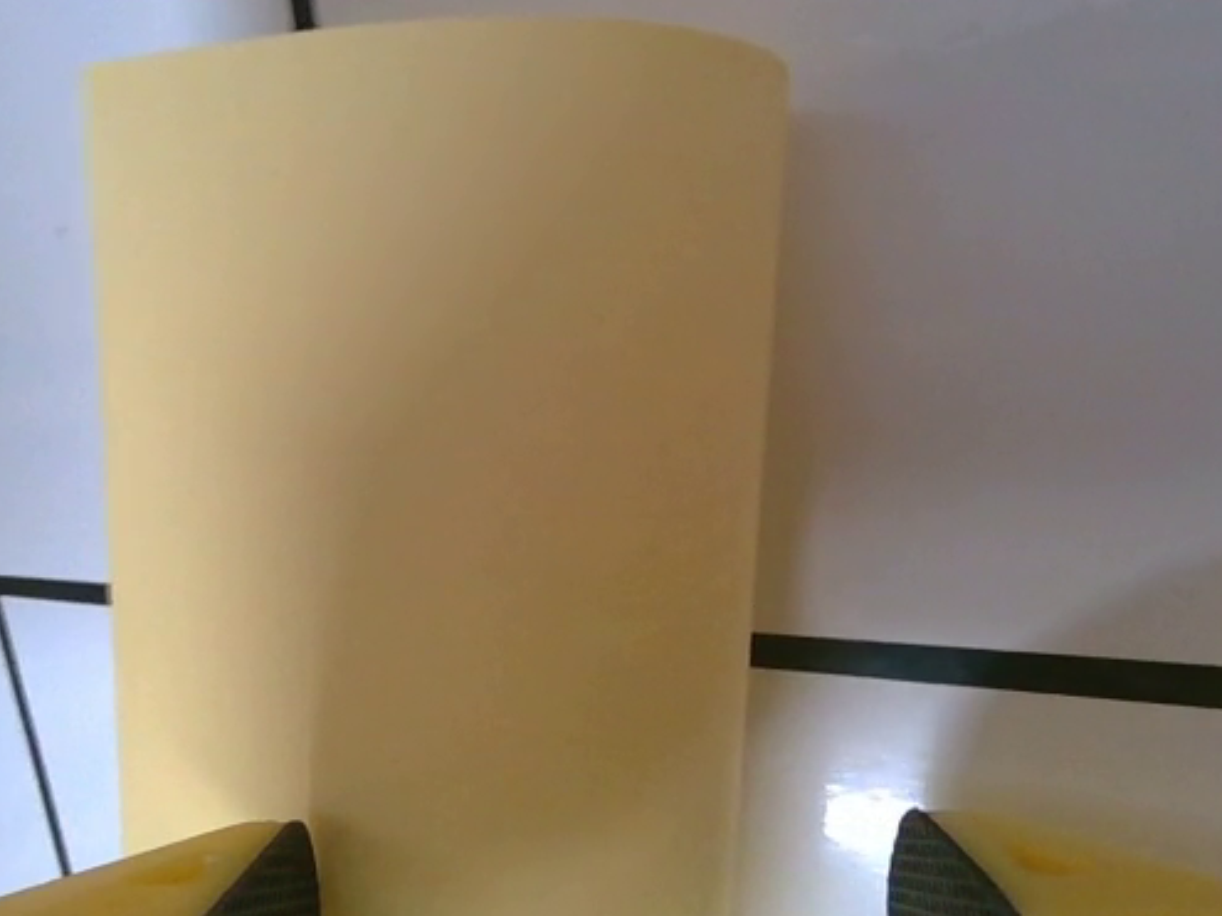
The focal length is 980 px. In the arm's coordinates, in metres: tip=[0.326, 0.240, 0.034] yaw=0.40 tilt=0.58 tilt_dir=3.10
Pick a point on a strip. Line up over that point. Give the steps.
Strip: pixel (435, 472)
Spot straight below the gripper: (609, 860)
Offset right in the image ≈ -0.013 m
Offset up in the image ≈ 0.039 m
Image right, in the arm's axes = (cos(yaw), sin(yaw)) = (cos(0.40), sin(0.40)) = (0.921, 0.389)
Image up, in the arm's axes = (-sin(yaw), cos(yaw)) = (-0.389, 0.921)
Move = offset right * image right + offset up * image up = -0.013 * (0.921, 0.389) + 0.039 * (-0.389, 0.921) = (-0.027, 0.031) m
Target = tip + move = (0.326, 0.240) + (-0.027, 0.031) = (0.299, 0.271) m
Distance to move = sqrt((-0.027)^2 + 0.031^2) = 0.041 m
Lined up already (within 0.02 m)? 0.041 >= 0.02, so no
